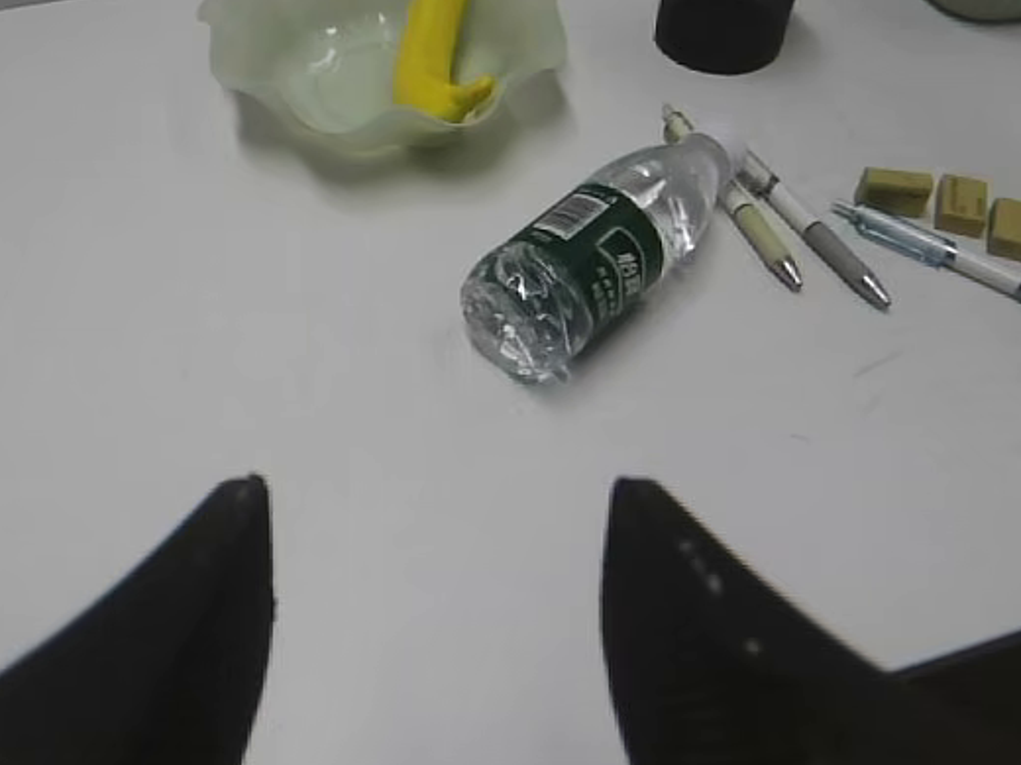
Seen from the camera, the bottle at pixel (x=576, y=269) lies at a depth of 41 centimeters.
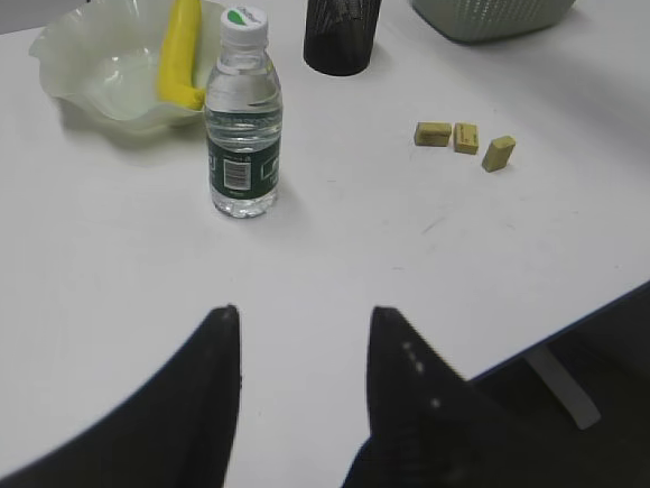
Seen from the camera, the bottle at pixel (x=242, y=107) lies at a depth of 39 centimeters.
